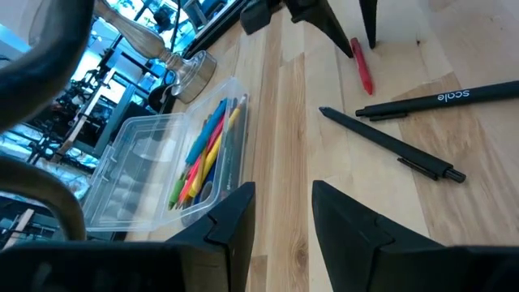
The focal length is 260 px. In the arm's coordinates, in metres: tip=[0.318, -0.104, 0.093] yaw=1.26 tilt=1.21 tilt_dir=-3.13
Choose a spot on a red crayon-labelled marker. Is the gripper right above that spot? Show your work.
Red crayon-labelled marker: pixel (365, 74)
Going straight down, the gripper lands at: (380, 261)
Error right in the picture: about 0.041 m (measured parallel to the ground, though from here the point appears left of the landing spot)
Error up in the picture: about 0.161 m
Picture right, in the arm's axes = (cos(yaw), sin(yaw)) = (cos(1.26), sin(1.26)) = (0.306, 0.952)
Picture up, in the arm's axes = (-sin(yaw), cos(yaw)) = (-0.952, 0.306)
Move = error right * picture right + error up * picture up = 0.041 * (0.306, 0.952) + 0.161 * (-0.952, 0.306) = (-0.141, 0.088) m
Target = tip + move = (0.318, -0.104) + (-0.141, 0.088) = (0.177, -0.016) m
Length of the move = sqrt((-0.141)^2 + 0.088^2) = 0.166 m
Lined up (within 0.02 m)? 0.166 >= 0.02, so no
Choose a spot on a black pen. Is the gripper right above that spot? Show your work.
Black pen: pixel (430, 165)
Going straight down, the gripper lands at: (380, 261)
Error right in the picture: about 0.050 m
Error up in the picture: about 0.046 m
Picture right, in the arm's axes = (cos(yaw), sin(yaw)) = (cos(1.26), sin(1.26)) = (0.306, 0.952)
Picture up, in the arm's axes = (-sin(yaw), cos(yaw)) = (-0.952, 0.306)
Move = error right * picture right + error up * picture up = 0.050 * (0.306, 0.952) + 0.046 * (-0.952, 0.306) = (-0.028, 0.062) m
Target = tip + move = (0.318, -0.104) + (-0.028, 0.062) = (0.290, -0.042) m
Length of the move = sqrt((-0.028)^2 + 0.062^2) = 0.068 m
Lined up (within 0.02 m)? 0.068 >= 0.02, so no
